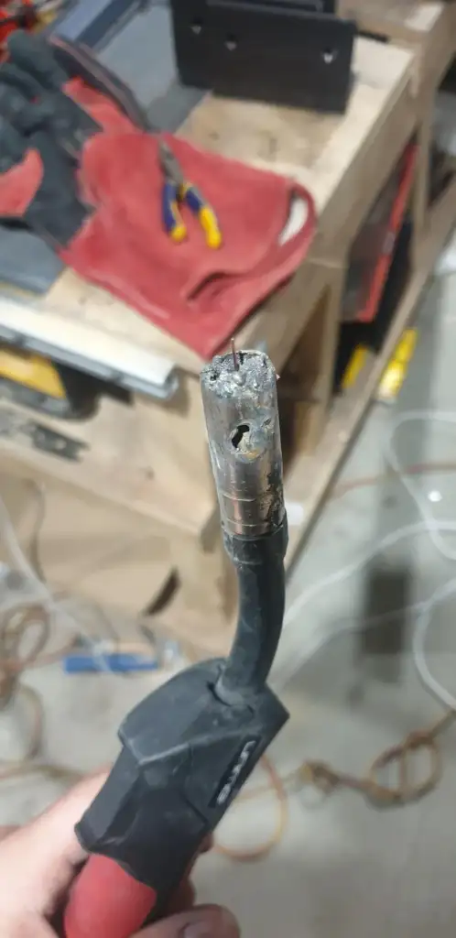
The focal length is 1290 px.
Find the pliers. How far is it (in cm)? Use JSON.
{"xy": [184, 197], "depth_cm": 134.6}
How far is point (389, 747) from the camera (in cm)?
177.4
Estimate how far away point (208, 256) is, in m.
1.295
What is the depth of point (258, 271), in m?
1.285
